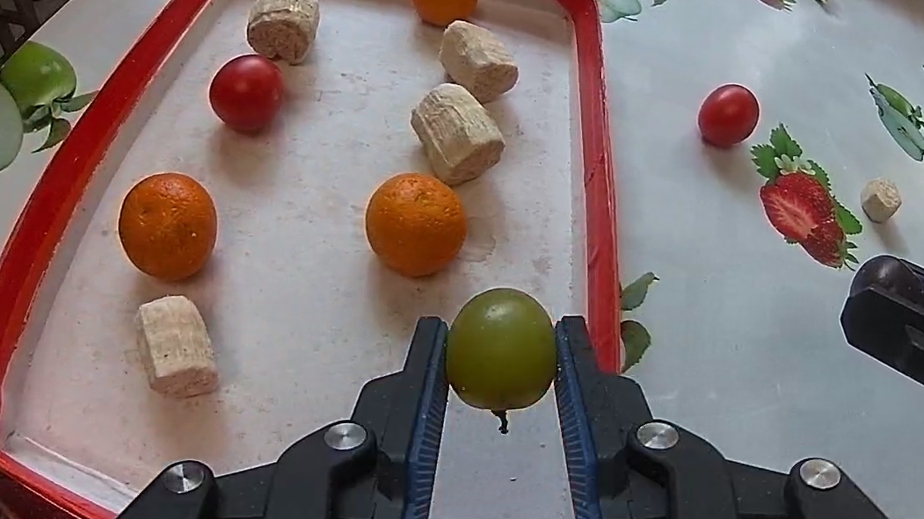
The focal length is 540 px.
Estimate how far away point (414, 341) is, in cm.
11.0
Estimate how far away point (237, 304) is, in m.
0.17
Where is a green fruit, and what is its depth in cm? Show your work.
Position in the image: (500, 349)
Endpoints: (457, 395), (545, 310)
Apparent size = √((545 - 457)² + (395 - 310)²) = 122 px
Real size ≈ 2.7 cm
Distance from the camera = focal length · real size / apparent size = 540 · 2.7 / 122 = 12.0 cm
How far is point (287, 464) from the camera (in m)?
0.07
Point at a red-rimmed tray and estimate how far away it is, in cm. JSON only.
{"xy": [599, 109], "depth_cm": 23.1}
